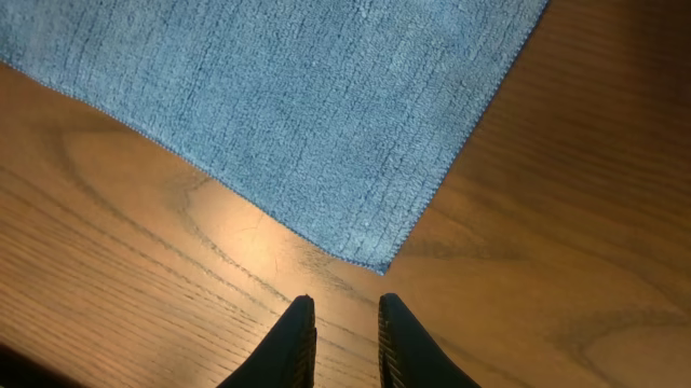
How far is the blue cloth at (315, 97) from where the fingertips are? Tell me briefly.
Close to 13.1 cm.
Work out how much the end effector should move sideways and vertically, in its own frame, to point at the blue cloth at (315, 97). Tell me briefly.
It's 1.5 cm left and 3.9 cm up.
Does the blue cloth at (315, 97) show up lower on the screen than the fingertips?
No.
